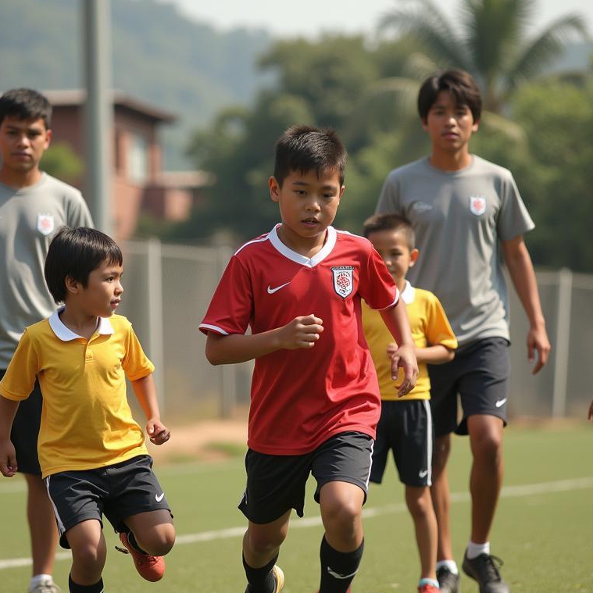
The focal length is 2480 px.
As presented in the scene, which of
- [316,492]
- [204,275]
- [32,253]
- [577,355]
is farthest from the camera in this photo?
[577,355]

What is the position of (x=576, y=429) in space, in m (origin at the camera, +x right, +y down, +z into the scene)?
(5.16, 2.45, 45.74)

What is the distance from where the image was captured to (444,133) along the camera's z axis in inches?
504

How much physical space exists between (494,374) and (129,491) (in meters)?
3.47

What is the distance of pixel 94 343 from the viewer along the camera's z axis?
9.87 meters

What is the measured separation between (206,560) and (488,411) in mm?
3405

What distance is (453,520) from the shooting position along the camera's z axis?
19.7m

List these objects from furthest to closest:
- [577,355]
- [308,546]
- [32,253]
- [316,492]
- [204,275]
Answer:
[577,355] → [204,275] → [308,546] → [32,253] → [316,492]

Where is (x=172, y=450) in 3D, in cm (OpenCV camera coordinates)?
(-162, 201, 3236)

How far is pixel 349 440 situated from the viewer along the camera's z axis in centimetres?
889

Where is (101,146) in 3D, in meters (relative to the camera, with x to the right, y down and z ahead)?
(-2.15, -1.65, 27.28)

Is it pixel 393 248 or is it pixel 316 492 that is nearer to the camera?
pixel 316 492

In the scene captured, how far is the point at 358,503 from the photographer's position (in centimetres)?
869

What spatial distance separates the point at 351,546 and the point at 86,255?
5.66ft

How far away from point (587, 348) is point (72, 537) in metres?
44.2

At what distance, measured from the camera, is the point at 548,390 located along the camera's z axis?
169 ft

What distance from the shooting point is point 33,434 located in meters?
11.6

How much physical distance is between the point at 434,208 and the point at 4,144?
227cm

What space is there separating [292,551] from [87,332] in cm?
639

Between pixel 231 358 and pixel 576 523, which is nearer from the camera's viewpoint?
pixel 231 358

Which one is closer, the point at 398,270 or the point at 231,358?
the point at 231,358

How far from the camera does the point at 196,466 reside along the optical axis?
30259mm

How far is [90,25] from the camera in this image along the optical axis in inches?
1064
